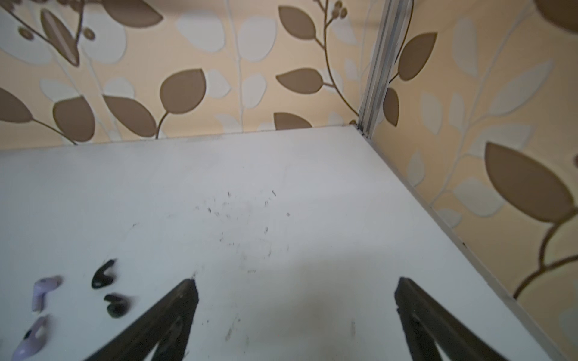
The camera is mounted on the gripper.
the black earbud seen at (102, 274) distance from lens	0.219 m
pixel (159, 150) distance from lens	0.413 m
pixel (296, 288) distance from lens	0.221 m
pixel (327, 295) distance from lens	0.218 m
